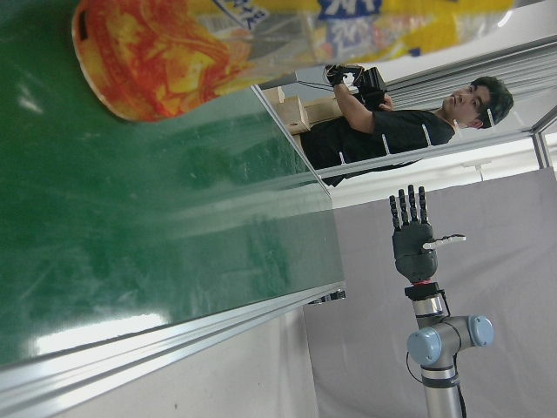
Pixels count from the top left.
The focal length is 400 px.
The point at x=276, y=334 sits 108.9 cm from the camera.
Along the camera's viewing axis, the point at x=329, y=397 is 142.6 cm out.
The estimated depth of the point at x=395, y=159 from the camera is 146.5 cm.
